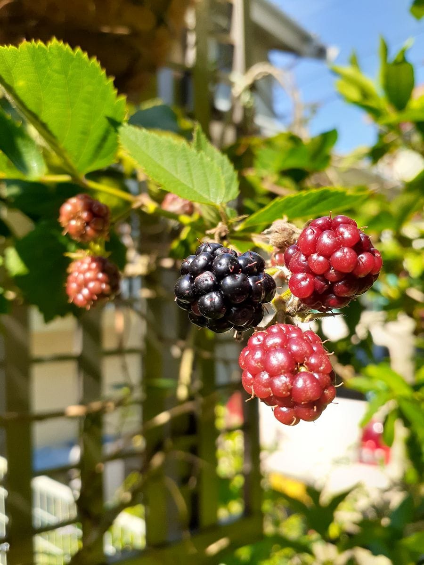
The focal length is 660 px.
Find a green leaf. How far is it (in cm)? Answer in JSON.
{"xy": [305, 205], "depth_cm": 16.3}
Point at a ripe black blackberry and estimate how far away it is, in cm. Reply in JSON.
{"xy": [223, 288], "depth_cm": 14.8}
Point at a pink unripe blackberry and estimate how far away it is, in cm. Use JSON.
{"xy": [288, 372], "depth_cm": 13.9}
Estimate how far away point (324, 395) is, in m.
0.139
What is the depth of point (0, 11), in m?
0.233
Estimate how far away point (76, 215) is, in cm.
18.4
